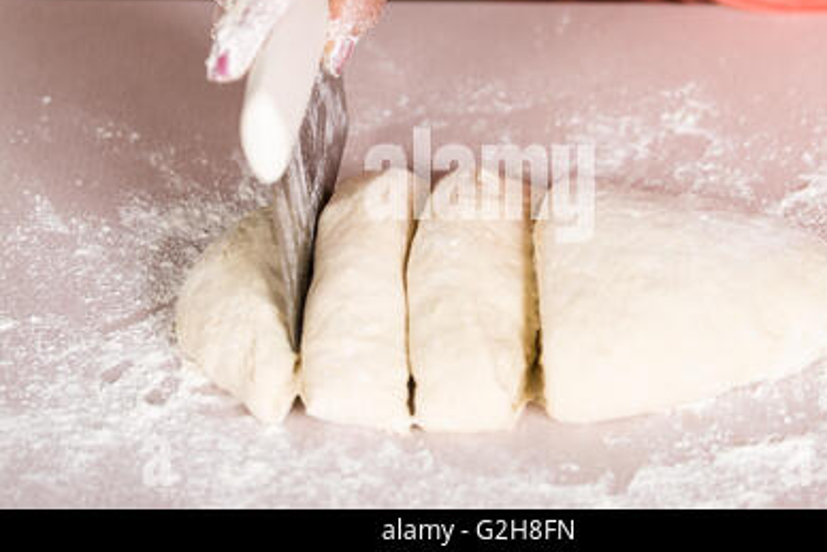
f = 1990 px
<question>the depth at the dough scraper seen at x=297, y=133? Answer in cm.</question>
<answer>Roughly 87.4 centimeters.</answer>
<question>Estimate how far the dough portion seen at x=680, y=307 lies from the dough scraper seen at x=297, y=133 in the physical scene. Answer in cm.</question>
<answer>Roughly 19.1 centimeters.</answer>
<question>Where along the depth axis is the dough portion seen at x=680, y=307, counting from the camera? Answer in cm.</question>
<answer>Roughly 90.8 centimeters.</answer>
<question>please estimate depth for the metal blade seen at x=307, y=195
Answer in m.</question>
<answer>Roughly 0.956 meters.</answer>
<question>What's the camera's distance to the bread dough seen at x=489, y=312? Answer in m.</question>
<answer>Roughly 0.911 meters.</answer>
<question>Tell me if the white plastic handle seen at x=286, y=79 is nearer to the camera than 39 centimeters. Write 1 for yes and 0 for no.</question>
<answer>0</answer>
